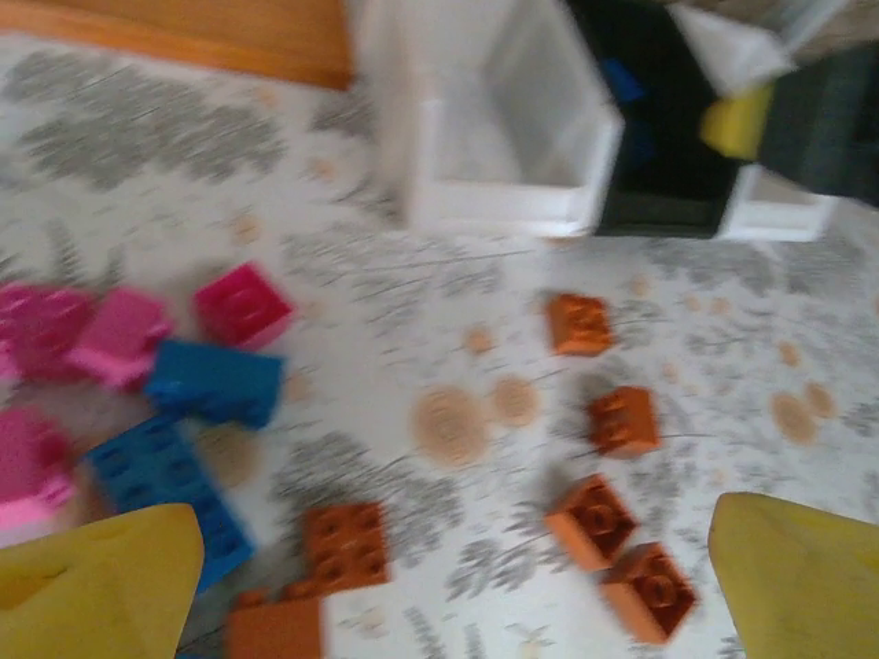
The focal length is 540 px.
**If the image is split into two equal columns numbered 0 and 1 from the left, which holds the pink brick seen at x=35, y=449, column 0 or column 1?**
column 0

**If the picture were rotated 90 degrees clockwise, would the pink lego seen at x=242, y=312 appear below or above the pink brick seen at x=35, y=449?**
below

**Splitting the photo down the middle, which half would be wrong to throw away if the pink lego seen at x=242, y=312 is needed, right or left?**
left

**Scanning the gripper left-to-right across the camera view, does it line up with the small blue brick seen at x=147, y=466 after or before crossing where it is now?**
before

